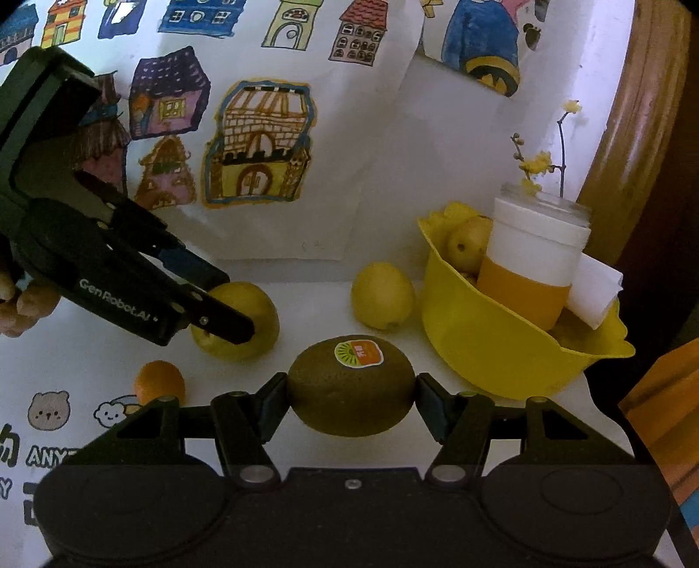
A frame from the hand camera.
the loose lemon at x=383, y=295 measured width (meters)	0.06
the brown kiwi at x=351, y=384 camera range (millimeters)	120
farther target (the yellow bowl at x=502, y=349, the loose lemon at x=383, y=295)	loose lemon
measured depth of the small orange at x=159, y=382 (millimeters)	166
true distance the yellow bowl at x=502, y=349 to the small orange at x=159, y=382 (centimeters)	22
